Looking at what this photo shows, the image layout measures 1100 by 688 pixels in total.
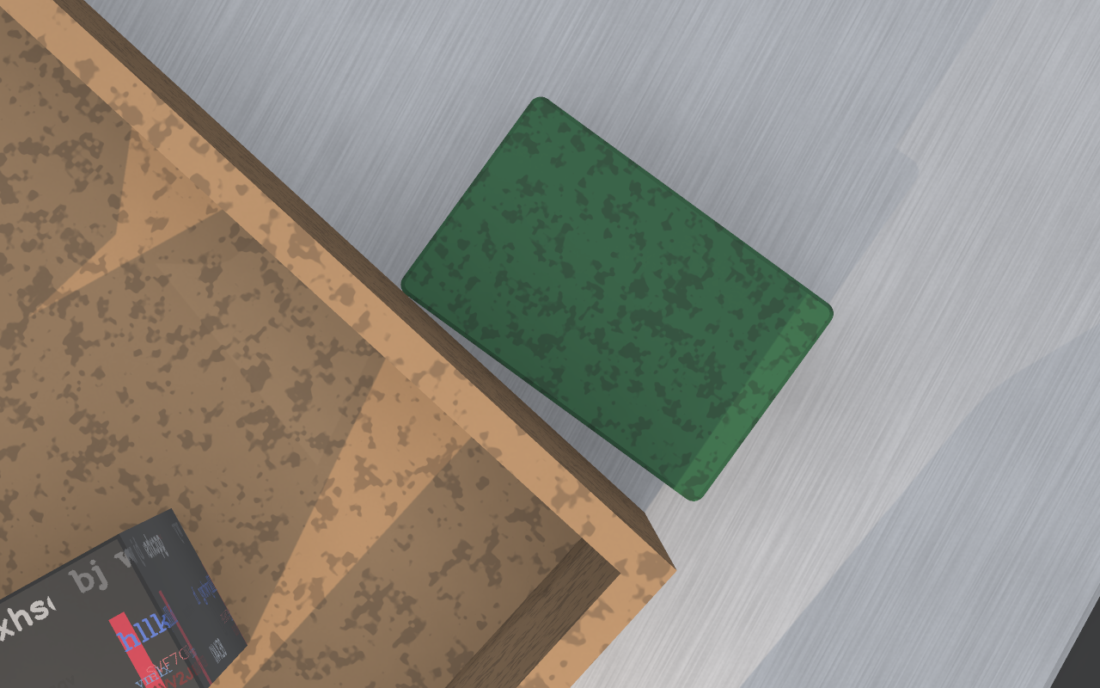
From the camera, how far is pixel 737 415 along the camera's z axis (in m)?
0.671

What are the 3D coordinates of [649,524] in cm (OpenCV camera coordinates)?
(2.2, 4.0, 65.6)

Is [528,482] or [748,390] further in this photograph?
[748,390]

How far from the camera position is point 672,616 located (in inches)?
27.92

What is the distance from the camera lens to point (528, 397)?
0.709 meters

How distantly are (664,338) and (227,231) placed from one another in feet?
0.370

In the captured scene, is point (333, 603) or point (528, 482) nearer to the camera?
point (528, 482)

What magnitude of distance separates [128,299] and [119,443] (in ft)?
0.114

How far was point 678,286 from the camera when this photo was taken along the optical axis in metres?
0.671

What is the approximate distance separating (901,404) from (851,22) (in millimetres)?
93

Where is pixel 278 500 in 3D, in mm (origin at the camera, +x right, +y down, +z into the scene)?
(-65, 38, 706)

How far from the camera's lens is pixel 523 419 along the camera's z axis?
0.596m

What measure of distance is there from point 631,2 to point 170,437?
15.3 centimetres

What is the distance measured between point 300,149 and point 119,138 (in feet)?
0.143

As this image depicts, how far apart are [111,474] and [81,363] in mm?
28

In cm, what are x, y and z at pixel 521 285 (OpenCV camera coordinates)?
(-0.7, -1.3, 67.1)

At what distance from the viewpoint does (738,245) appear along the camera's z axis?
0.671 meters

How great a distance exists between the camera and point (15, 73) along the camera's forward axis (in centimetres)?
70.5

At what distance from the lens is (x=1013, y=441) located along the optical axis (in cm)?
70.9

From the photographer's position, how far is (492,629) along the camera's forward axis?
70.6cm
